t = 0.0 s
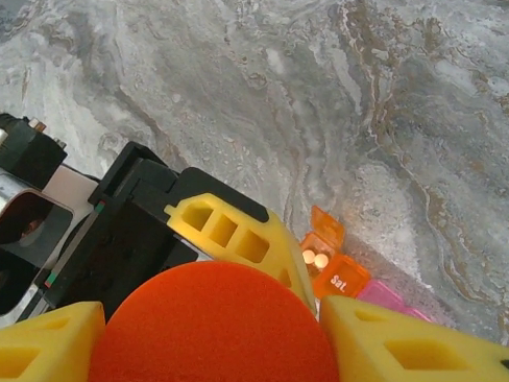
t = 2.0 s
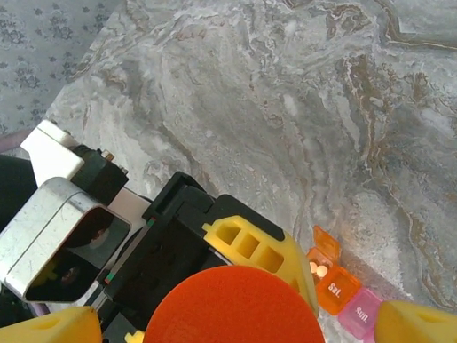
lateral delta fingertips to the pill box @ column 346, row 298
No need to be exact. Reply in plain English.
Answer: The side-to-side move that centers the gripper on the pill box @ column 346, row 298 is 10 cm to the right.
